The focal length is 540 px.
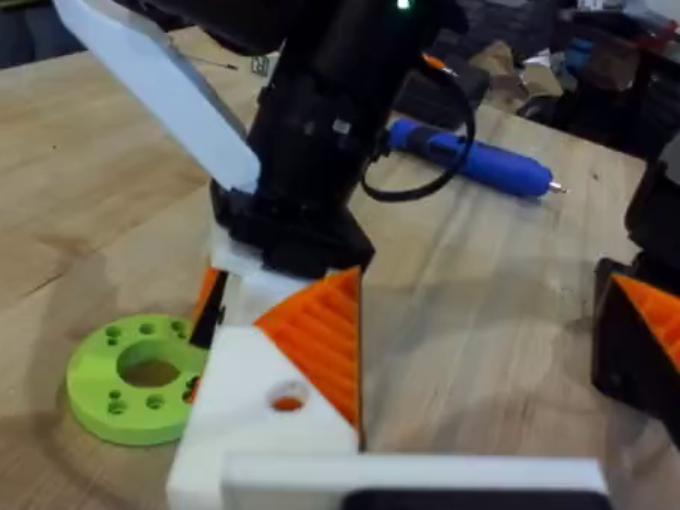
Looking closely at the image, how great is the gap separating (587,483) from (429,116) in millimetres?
751

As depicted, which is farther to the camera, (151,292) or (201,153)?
(151,292)

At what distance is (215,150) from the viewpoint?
0.223 m

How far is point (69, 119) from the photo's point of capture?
585 millimetres

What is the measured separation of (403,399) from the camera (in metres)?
0.368

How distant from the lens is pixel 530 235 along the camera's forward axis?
59.3cm

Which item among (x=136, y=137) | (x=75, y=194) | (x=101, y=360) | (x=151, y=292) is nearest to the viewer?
(x=101, y=360)

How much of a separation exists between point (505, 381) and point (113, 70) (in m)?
0.331

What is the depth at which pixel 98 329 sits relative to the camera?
36.2 cm

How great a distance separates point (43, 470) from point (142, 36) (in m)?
0.222

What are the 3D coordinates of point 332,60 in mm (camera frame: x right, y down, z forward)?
(-3, -81, 227)

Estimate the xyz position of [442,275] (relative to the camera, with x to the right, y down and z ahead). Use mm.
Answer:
(95, 19, 497)

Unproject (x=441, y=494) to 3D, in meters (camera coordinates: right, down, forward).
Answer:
(0.015, 0.035, 0.079)

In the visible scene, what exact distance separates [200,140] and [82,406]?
17.0cm

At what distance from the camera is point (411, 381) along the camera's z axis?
0.382 meters

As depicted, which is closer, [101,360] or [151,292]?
[101,360]

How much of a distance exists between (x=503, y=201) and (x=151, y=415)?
0.487 metres

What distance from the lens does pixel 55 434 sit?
0.297 metres

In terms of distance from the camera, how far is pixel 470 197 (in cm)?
64.0

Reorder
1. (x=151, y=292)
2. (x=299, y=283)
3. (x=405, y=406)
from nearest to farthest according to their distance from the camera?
(x=299, y=283) < (x=405, y=406) < (x=151, y=292)

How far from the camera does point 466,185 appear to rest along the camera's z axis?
0.664 metres

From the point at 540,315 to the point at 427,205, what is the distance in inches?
7.20
